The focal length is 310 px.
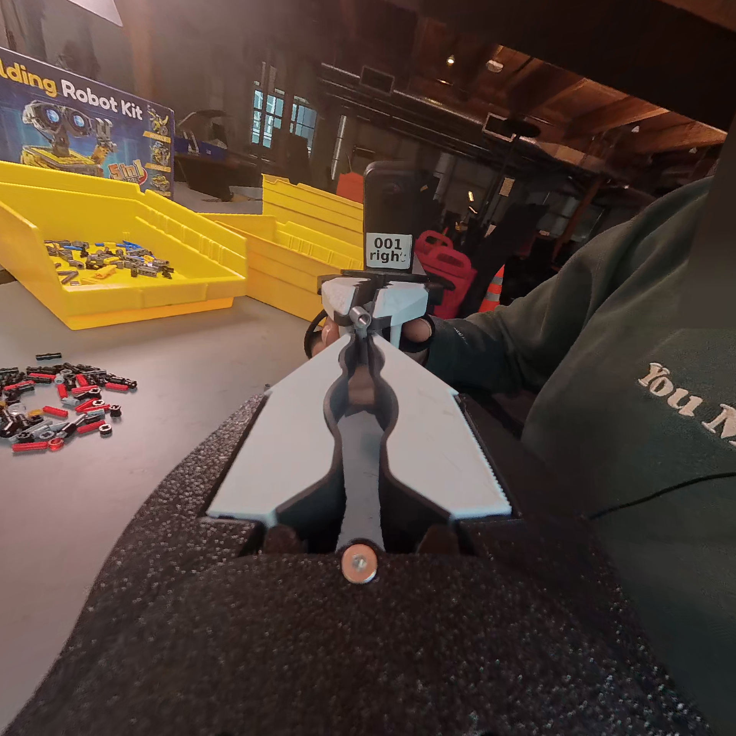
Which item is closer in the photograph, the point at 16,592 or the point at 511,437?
the point at 511,437

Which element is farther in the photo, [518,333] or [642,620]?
[518,333]

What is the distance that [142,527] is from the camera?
2.39 inches

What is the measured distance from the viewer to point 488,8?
9.259 ft

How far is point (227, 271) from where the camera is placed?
445mm

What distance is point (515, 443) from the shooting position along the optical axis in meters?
0.080

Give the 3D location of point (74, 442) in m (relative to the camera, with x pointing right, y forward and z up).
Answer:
(-0.208, 0.218, -0.053)

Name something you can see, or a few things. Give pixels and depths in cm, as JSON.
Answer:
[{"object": "grey table", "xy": [119, 498], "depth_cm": 19.6}, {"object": "kit box", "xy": [79, 119], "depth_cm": 44.9}]

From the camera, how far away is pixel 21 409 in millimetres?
222

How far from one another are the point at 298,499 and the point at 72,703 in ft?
0.126

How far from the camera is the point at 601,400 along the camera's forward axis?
21.7 centimetres

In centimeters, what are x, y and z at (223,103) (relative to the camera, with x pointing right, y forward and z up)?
(-164.6, 351.1, 301.0)

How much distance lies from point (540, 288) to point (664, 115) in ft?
20.889

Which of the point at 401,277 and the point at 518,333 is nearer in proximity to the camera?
the point at 401,277

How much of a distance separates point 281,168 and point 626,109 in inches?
187.27

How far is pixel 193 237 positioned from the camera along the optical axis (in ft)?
1.547

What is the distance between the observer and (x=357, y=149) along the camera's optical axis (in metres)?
4.929

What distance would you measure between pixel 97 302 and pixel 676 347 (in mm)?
474
